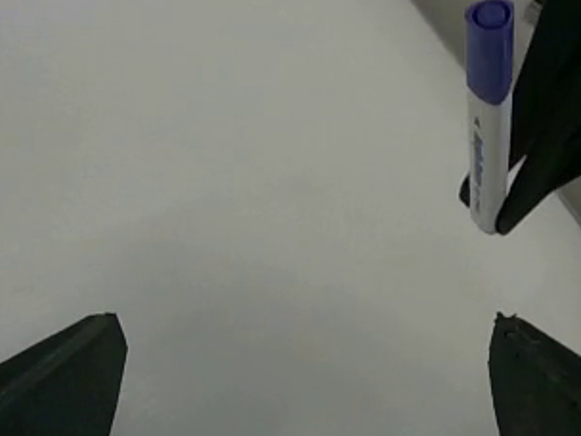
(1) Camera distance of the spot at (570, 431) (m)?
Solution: That's 0.097m.
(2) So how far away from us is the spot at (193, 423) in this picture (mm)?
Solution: It's 408mm away.
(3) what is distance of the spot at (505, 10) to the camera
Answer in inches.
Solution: Maybe 7.2in.
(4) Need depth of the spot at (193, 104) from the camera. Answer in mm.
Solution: The camera is 551mm from the spot at (193, 104).
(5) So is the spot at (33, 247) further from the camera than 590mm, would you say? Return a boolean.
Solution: false
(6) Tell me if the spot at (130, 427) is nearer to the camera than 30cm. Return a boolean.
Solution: false
